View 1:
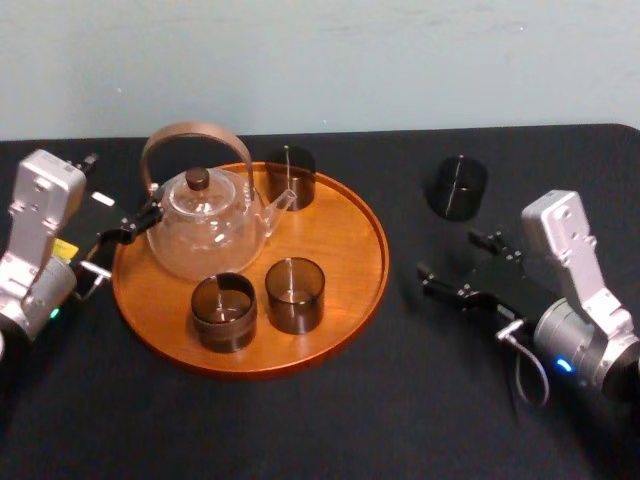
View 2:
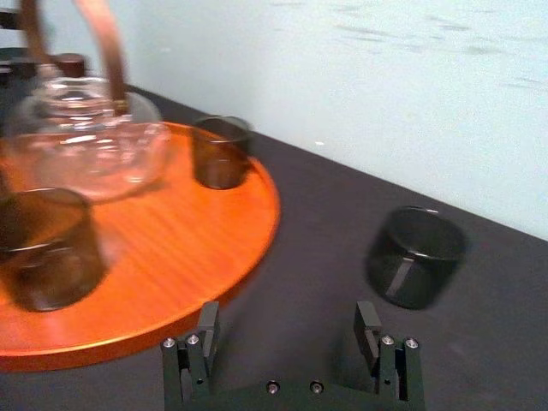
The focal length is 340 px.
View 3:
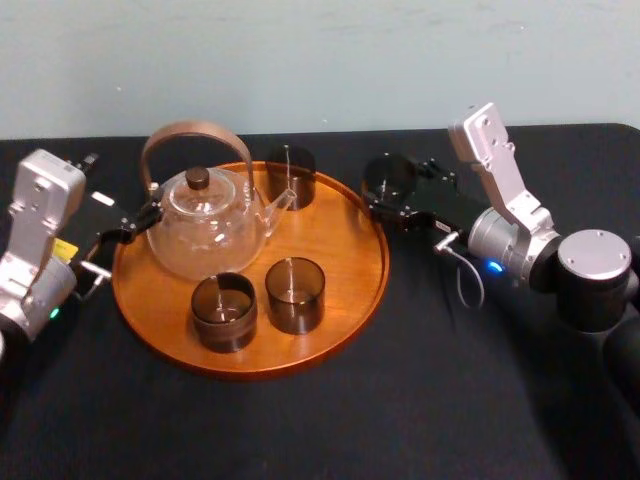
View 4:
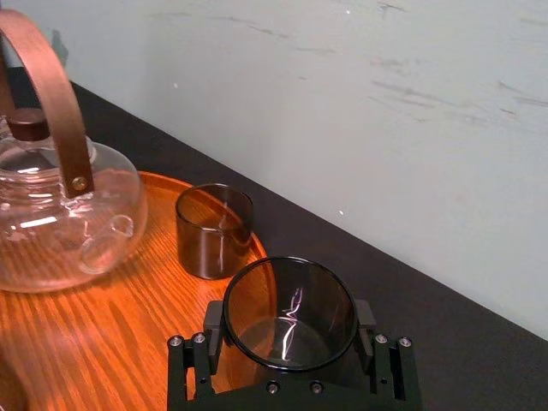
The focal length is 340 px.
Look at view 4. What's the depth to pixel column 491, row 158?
It's roughly 28.7 cm from the lens.
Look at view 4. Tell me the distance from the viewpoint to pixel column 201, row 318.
About 26.6 cm.
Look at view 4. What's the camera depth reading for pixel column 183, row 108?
Roughly 50.0 cm from the viewpoint.
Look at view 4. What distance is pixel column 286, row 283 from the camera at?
20.0 cm from the camera.
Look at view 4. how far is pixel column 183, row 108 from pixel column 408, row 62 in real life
Roughly 32.6 cm in a straight line.
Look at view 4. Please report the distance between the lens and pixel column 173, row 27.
It's about 45.1 cm away.
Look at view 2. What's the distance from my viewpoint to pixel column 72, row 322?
The depth is 22.7 cm.
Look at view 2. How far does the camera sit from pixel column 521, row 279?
Roughly 32.4 cm from the viewpoint.
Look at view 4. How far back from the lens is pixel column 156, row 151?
Somewhere near 48.7 cm.
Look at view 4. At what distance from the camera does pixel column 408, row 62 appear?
Estimated at 29.6 cm.
